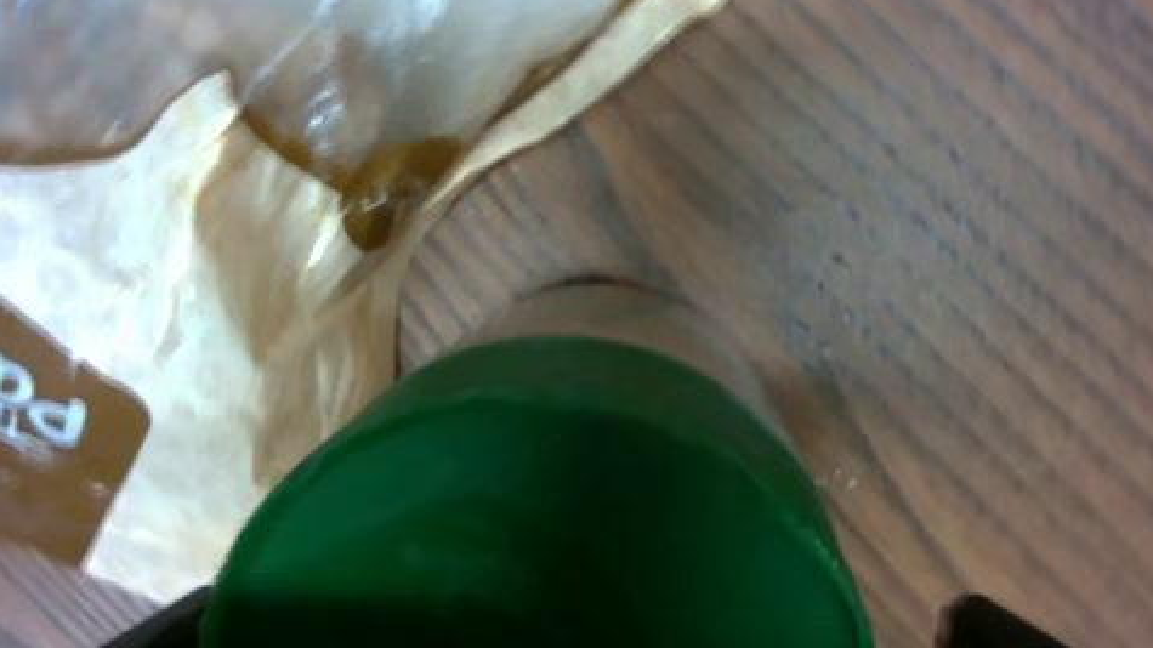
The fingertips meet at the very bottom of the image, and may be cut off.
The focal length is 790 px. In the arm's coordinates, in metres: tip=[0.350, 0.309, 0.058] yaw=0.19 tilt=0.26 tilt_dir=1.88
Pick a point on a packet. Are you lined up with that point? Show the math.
Packet: at (168, 132)
Going straight down, the gripper lands at: (610, 632)
Error right in the picture ≈ -0.065 m
Error up in the picture ≈ 0.061 m
Picture right, in the arm's axes = (cos(yaw), sin(yaw)) = (cos(0.19), sin(0.19)) = (0.982, 0.189)
Picture up, in the arm's axes = (-sin(yaw), cos(yaw)) = (-0.189, 0.982)
Move = error right * picture right + error up * picture up = -0.065 * (0.982, 0.189) + 0.061 * (-0.189, 0.982) = (-0.075, 0.048) m
Goal = tip + move = (0.350, 0.309) + (-0.075, 0.048) = (0.275, 0.357) m
Distance to move = sqrt((-0.075)^2 + 0.048^2) = 0.089 m
Lined up (within 0.02 m)? 0.089 >= 0.02, so no
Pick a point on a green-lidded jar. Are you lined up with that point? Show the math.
Green-lidded jar: at (535, 590)
Going straight down, the gripper lands at: (610, 632)
Error right in the picture ≈ -0.006 m
Error up in the picture ≈ 0.017 m
Picture right, in the arm's axes = (cos(yaw), sin(yaw)) = (cos(0.19), sin(0.19)) = (0.982, 0.189)
Picture up, in the arm's axes = (-sin(yaw), cos(yaw)) = (-0.189, 0.982)
Move = error right * picture right + error up * picture up = -0.006 * (0.982, 0.189) + 0.017 * (-0.189, 0.982) = (-0.009, 0.016) m
Goal = tip + move = (0.350, 0.309) + (-0.009, 0.016) = (0.341, 0.325) m
Distance to move = sqrt((-0.009)^2 + 0.016^2) = 0.018 m
Lined up (within 0.02 m)? 0.018 < 0.02, so yes
